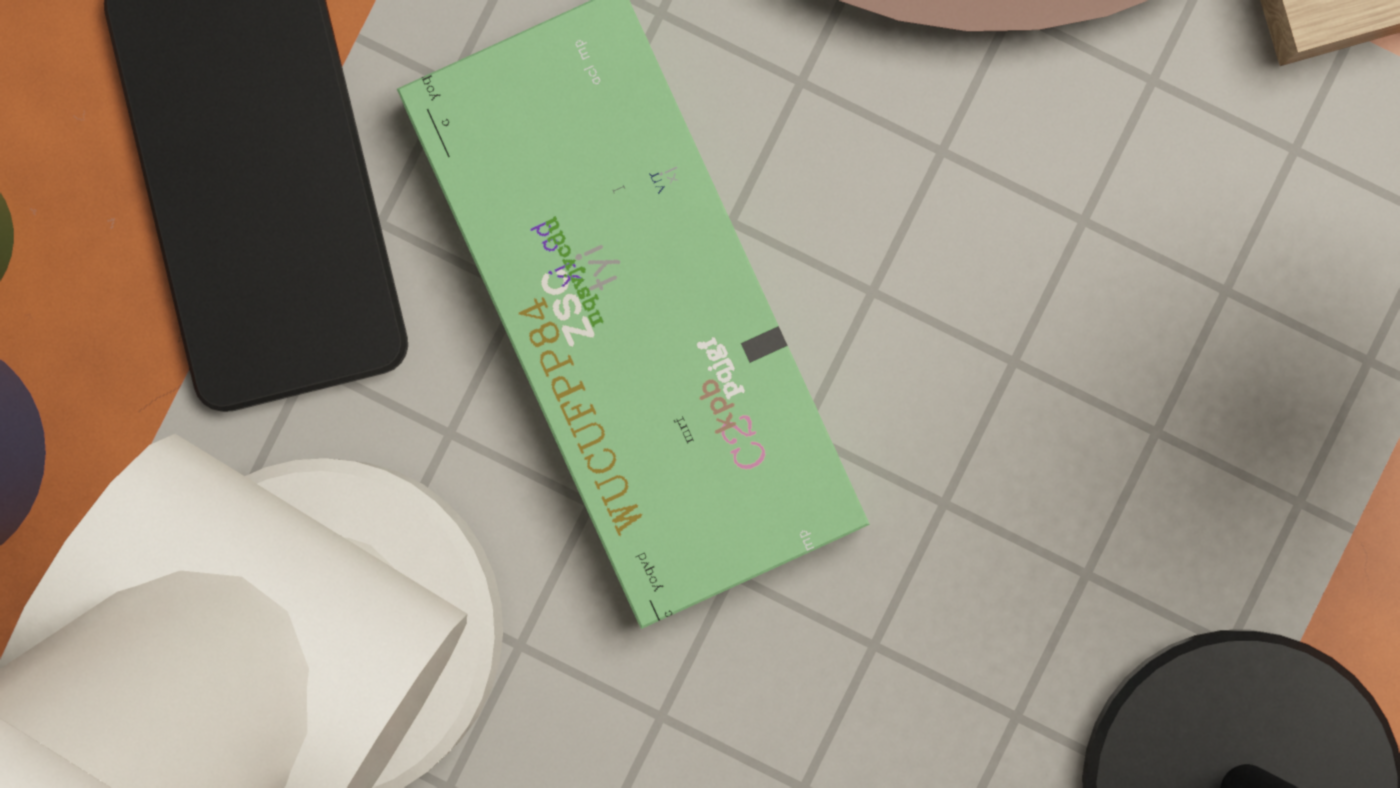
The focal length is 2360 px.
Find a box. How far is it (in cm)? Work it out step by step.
Location: (632, 308)
Edges: (509, 37), (755, 576)
Size in the image = sqrt((755 - 509)^2 + (576 - 37)^2) = 592 px
True size: about 18.8 cm
Depth = focal length * true size / size in the image = 2360 * 18.8 / 592 = 74.9 cm
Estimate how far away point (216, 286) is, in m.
0.77
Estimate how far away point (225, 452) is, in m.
0.77
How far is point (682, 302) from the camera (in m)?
0.75
